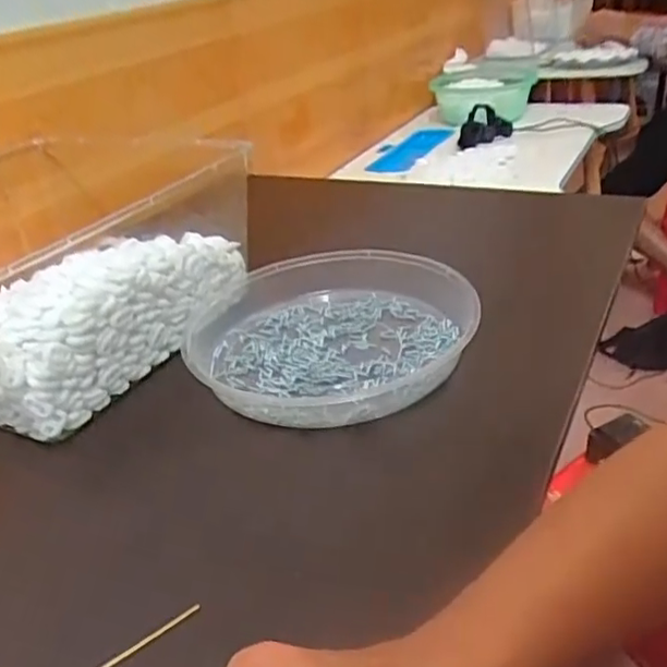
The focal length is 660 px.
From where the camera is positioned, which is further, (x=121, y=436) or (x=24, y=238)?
(x=24, y=238)

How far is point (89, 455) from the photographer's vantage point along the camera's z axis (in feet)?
1.577

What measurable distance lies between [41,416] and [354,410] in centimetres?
22.2

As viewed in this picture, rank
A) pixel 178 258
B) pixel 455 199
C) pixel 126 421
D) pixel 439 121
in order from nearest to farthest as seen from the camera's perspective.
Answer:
pixel 126 421
pixel 178 258
pixel 455 199
pixel 439 121

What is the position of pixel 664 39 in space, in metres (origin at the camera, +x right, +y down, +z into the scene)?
(0.855, -0.759, 1.711)

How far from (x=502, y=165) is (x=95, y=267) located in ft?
3.098

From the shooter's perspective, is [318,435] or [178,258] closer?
[318,435]

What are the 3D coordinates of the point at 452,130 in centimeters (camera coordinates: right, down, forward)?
(27.9, -47.5, 154.5)

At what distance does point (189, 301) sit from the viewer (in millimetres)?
578

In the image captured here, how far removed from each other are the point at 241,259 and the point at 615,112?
1207 mm

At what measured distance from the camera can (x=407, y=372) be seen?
1.632 feet

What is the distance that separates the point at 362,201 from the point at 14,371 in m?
0.604

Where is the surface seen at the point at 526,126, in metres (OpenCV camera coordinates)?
(0.418, -0.446, 1.428)

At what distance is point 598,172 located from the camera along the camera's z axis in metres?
2.085

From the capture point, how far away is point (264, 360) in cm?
54.4

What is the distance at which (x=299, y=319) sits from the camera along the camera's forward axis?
599 millimetres

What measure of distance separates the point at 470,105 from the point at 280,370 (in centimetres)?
114.0

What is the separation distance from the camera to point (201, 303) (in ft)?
1.937

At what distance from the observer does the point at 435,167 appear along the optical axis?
130.5 centimetres

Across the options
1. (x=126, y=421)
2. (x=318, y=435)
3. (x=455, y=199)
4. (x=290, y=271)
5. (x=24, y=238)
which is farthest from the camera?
(x=455, y=199)

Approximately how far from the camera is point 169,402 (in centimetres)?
51.5

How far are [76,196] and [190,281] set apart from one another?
1.065ft

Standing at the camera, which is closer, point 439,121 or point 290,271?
point 290,271
